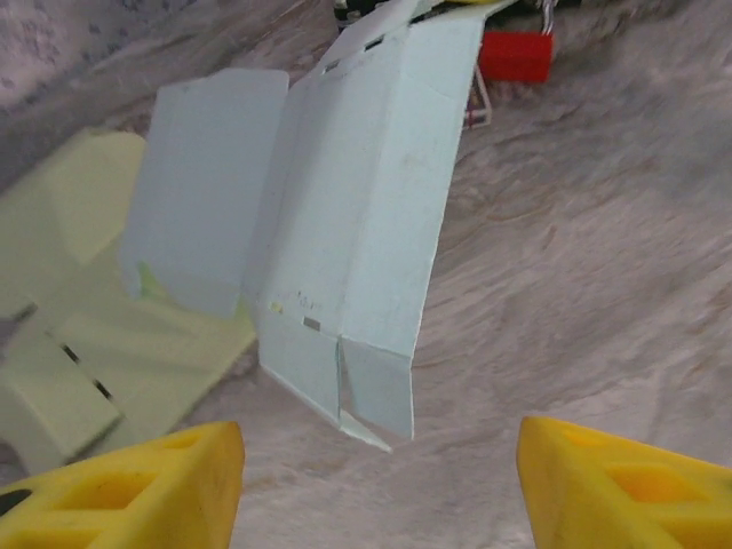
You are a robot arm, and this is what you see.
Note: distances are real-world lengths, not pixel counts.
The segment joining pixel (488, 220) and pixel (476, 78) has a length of 13.6 centimeters.
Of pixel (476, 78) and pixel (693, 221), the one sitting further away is pixel (476, 78).
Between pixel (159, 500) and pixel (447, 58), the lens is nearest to pixel (159, 500).
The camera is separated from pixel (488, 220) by 36.0 centimeters.
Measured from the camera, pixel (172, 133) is 37.7 centimeters away.
